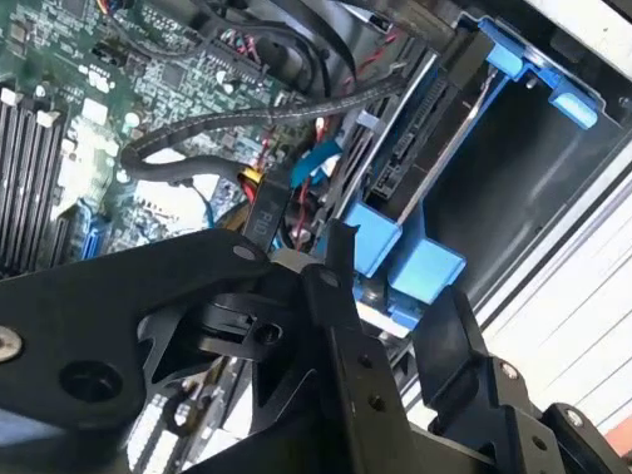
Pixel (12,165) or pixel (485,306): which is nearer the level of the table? Pixel (12,165).
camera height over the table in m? 0.314m.
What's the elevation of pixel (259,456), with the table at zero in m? 0.270m.
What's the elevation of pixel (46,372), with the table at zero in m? 0.269m.
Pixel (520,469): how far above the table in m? 0.262m.
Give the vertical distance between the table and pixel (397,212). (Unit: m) 0.137m.
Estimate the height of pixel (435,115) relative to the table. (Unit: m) 0.135m.
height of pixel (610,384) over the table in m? 0.000m.
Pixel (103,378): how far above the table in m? 0.266m.
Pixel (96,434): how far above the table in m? 0.274m.
